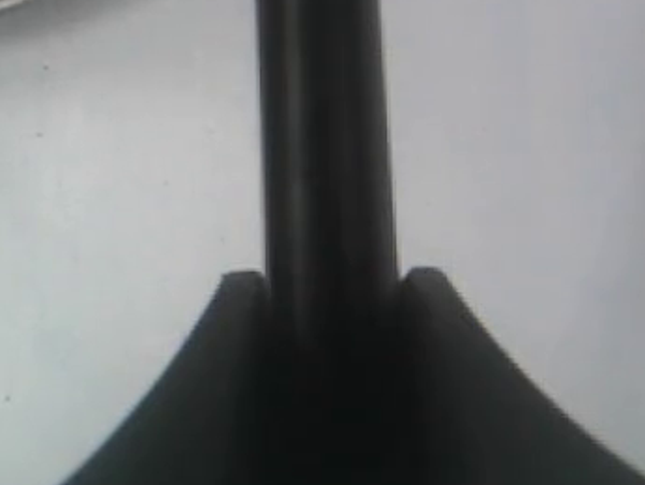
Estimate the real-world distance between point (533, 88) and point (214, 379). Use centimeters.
about 14.9 centimetres

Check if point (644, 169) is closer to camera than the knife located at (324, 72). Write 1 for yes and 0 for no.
0

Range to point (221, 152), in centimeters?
about 23.5 centimetres

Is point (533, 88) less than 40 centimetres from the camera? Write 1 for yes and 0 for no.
1

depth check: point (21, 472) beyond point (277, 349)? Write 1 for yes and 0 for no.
1

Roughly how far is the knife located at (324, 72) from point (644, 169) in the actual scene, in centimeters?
about 13.1 centimetres

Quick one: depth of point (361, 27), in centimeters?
about 11.1 centimetres

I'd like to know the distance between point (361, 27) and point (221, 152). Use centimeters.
about 12.7 centimetres

